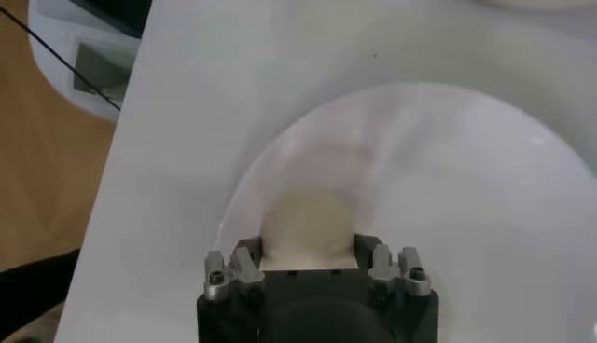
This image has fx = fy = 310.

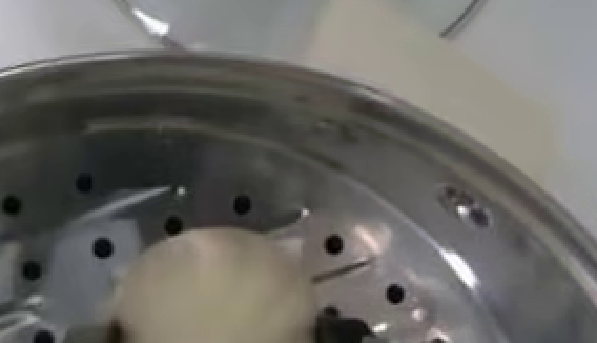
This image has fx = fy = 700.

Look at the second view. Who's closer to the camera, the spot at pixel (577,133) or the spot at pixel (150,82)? The spot at pixel (150,82)
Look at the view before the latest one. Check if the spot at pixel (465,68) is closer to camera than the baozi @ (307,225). No
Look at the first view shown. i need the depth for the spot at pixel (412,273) Approximately 159 mm
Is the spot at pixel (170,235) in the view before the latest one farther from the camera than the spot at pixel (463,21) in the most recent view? No
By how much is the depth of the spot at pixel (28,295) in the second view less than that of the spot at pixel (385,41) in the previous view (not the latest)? 44 mm
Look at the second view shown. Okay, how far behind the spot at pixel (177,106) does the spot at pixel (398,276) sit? Approximately 36 mm
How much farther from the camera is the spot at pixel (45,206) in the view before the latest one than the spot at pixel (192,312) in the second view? 810 mm
